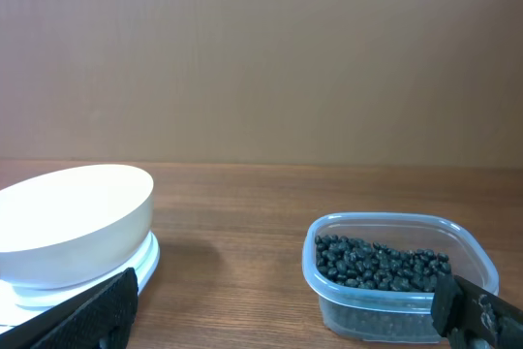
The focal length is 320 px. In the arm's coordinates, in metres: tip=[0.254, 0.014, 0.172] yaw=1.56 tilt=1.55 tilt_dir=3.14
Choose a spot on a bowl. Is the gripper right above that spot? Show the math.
Bowl: pixel (68, 219)
Going straight down, the gripper lands: below the picture
Gap right in the picture: about -0.273 m
Gap up in the picture: about 0.243 m
Picture right, in the arm's axes = (cos(yaw), sin(yaw)) = (cos(1.56), sin(1.56)) = (0.011, 1.000)
Picture up, in the arm's axes = (-sin(yaw), cos(yaw)) = (-1.000, 0.011)
Move = gap right * picture right + gap up * picture up = -0.273 * (0.011, 1.000) + 0.243 * (-1.000, 0.011) = (-0.246, -0.270) m
Goal = tip + move = (0.254, 0.014) + (-0.246, -0.270) = (0.008, -0.256) m
Distance to move = sqrt((-0.246)^2 + (-0.270)^2) = 0.365 m
Lined up (within 0.02 m)? 0.365 >= 0.02, so no
